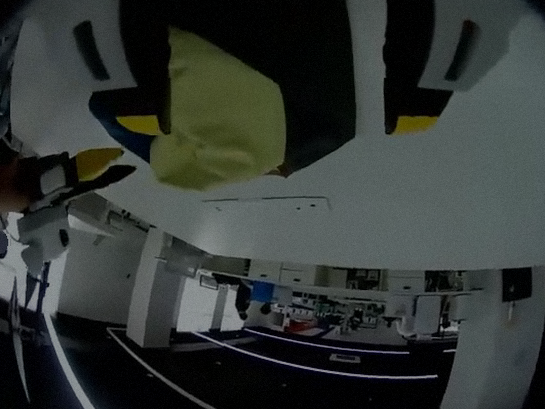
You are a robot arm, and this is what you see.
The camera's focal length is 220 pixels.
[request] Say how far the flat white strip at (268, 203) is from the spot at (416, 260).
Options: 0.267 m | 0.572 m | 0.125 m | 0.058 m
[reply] 0.572 m
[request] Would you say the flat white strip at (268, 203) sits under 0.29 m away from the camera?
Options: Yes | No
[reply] No
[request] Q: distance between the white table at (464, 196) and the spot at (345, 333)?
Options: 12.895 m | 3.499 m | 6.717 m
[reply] 6.717 m
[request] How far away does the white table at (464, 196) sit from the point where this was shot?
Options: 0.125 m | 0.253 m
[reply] 0.253 m
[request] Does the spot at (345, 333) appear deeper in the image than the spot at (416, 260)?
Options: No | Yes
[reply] Yes
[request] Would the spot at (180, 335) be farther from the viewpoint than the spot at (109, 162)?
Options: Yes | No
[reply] Yes
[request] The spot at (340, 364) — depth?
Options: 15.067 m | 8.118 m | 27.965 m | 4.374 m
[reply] 4.374 m
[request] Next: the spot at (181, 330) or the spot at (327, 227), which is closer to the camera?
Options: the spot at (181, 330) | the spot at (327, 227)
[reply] the spot at (327, 227)
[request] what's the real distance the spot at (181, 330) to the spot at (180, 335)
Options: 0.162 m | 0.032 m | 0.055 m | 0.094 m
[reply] 0.162 m
